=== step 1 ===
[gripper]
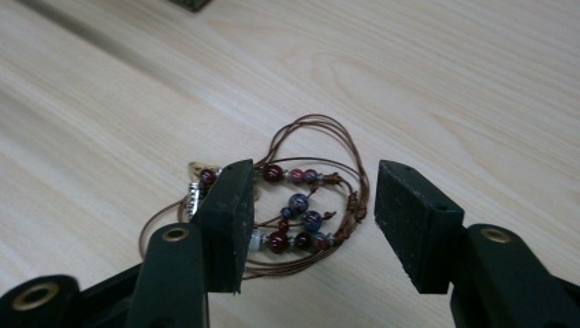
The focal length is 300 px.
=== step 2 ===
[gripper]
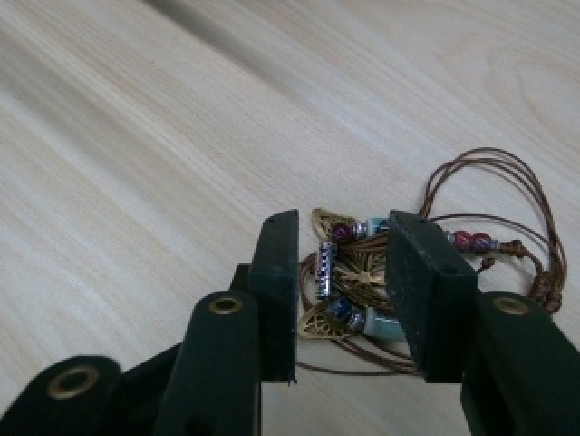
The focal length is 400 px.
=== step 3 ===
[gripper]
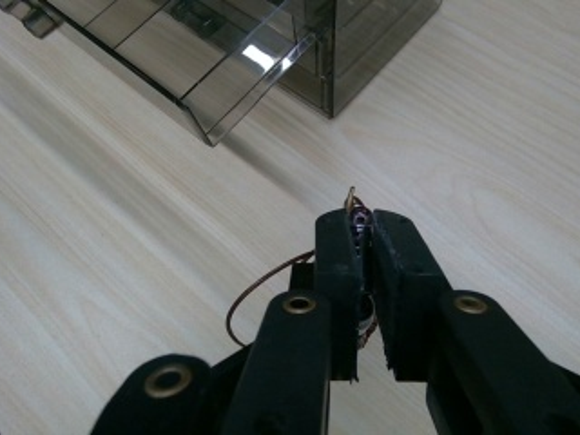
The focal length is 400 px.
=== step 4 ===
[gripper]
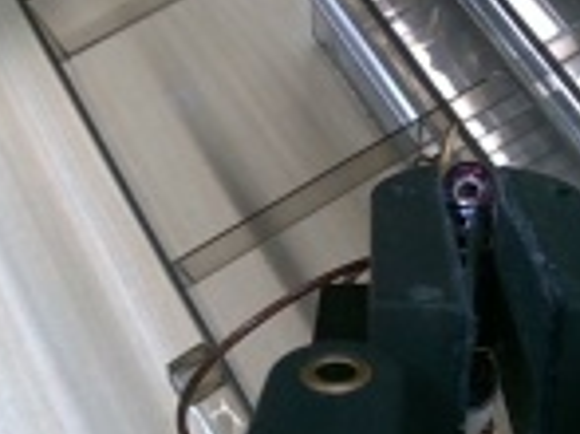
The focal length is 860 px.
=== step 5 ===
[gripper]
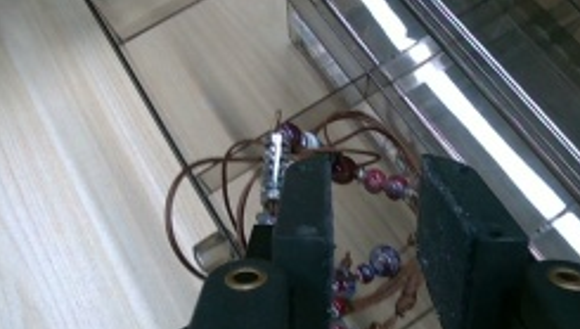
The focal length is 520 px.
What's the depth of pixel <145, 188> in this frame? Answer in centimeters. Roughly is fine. Around 25 cm.
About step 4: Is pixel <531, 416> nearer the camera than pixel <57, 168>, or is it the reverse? I'd say pixel <531, 416>.
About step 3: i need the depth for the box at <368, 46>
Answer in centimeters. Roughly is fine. 23 cm.
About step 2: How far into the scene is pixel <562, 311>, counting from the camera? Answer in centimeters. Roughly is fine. It's 13 cm away.
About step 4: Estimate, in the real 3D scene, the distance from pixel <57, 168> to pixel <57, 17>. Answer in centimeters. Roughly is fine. That's roughly 9 cm.
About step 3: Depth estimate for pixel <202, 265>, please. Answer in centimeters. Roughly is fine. 23 cm from the camera.
